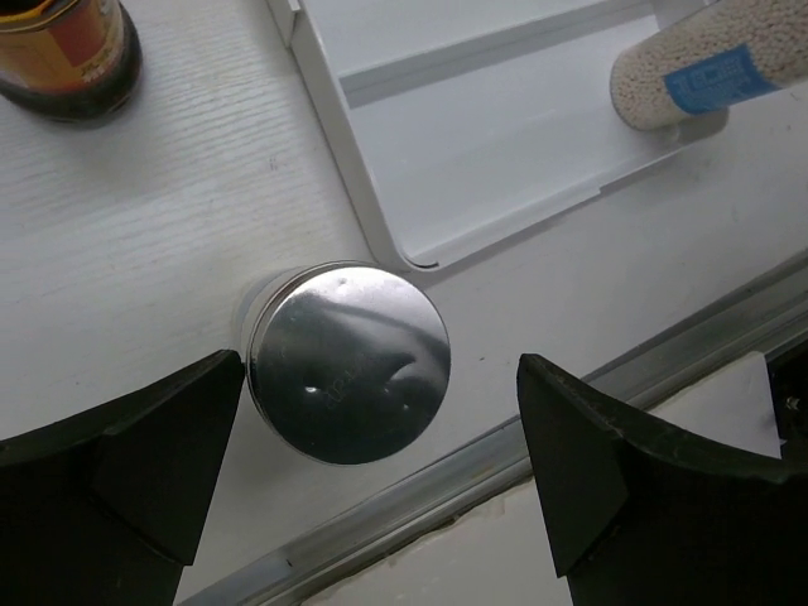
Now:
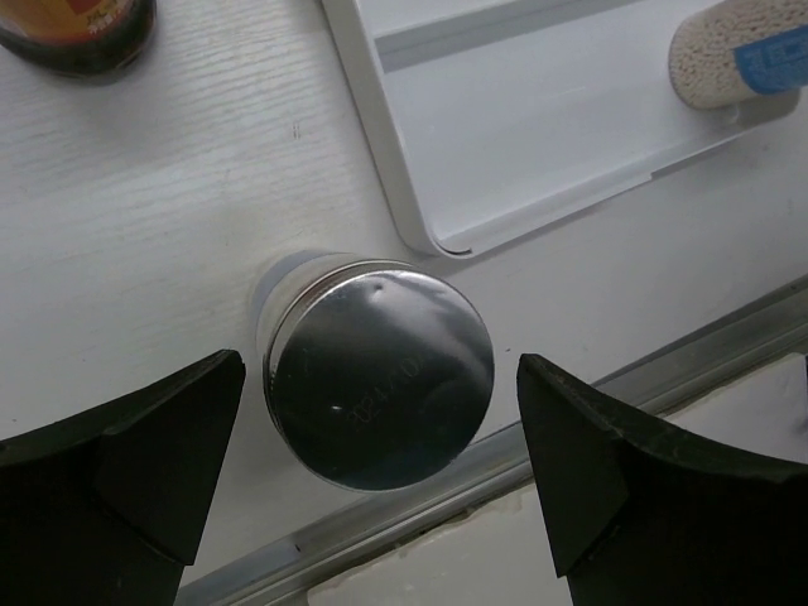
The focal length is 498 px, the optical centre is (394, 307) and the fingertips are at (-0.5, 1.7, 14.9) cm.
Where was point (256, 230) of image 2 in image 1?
[239, 255]
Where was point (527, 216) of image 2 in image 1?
[490, 232]
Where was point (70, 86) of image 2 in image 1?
[64, 130]
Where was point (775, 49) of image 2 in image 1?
[697, 75]
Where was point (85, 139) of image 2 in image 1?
[77, 178]
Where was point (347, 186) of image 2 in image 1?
[322, 211]
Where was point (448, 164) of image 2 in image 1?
[414, 188]
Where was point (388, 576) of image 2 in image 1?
[379, 585]
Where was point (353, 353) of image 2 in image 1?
[323, 340]
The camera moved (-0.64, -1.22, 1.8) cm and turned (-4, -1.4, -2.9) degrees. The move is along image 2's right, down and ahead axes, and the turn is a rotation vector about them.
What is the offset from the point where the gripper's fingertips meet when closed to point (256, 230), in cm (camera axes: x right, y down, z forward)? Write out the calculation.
Match in image 1: (239, 255)
Lens distortion: small
Corrected for the turn = (239, 255) rotated by (4, 1.4, 2.9) degrees = (254, 213)
Disparity in y = 213 − 230 = -17 px
Pixels from centre = 213 − 307 = -94 px
Depth = (focal length × move down − pixels from centre × move ahead) / disparity = (498 × (-1.22) − (-94) × 1.8) / (-17) = (-607.56 − (-169.2)) / (-17) = -438.36 / (-17) = 25.8 cm
Right of the camera = (x − centre x) × depth / focal length = (256 − 394) × 25.8 / 498 = -7.1 cm
Down from the camera = (y − centre y) × depth / focal length = (230 − 307) × 25.8 / 498 = -4.0 cm
From the fingertips = (right, down, depth) − fingertips = (-7.1, -4.0, 25.8) − (-0.5, 1.7, 14.9) = (-6.6, -5.7, 10.9) cm
Is that point where the fingertips would close? no
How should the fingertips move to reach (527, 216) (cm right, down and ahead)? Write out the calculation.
Match in image 1: (490, 232)
Lens distortion: small
Corrected for the turn = (490, 232) rotated by (4, 1.4, 2.9) degrees = (509, 201)
Disparity in x = 509 − 527 = -18 px
Pixels from centre = 509 − 394 = 115 px
Depth = (focal length × move right − pixels from centre × move ahead) / disparity = (498 × (-0.64) − 115 × 1.8) / (-18) = (-318.72 − 207) / (-18) = -525.72 / (-18) = 29.2 cm
Right of the camera = (x − centre x) × depth / focal length = (527 − 394) × 29.2 / 498 = 7.8 cm
Down from the camera = (y − centre y) × depth / focal length = (216 − 307) × 29.2 / 498 = -5.3 cm
From the fingertips = (right, down, depth) − fingertips = (7.8, -5.3, 29.2) − (-0.5, 1.7, 14.9) = (8.3, -7.0, 14.3) cm
Is that point where the fingertips would close? no
